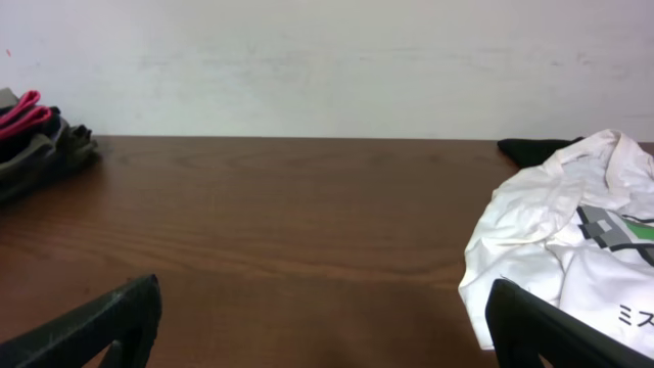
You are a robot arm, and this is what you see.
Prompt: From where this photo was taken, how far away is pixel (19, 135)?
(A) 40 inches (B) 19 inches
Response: B

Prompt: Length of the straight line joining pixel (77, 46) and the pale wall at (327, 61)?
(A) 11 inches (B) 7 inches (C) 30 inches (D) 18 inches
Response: D

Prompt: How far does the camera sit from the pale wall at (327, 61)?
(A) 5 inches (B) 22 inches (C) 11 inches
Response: B

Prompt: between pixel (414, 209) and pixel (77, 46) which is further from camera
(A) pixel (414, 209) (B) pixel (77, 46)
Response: B

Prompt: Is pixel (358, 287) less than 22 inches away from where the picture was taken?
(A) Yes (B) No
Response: A

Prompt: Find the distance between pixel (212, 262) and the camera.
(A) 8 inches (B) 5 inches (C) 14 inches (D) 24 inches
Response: C

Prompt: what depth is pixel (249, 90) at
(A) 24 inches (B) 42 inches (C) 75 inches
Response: A

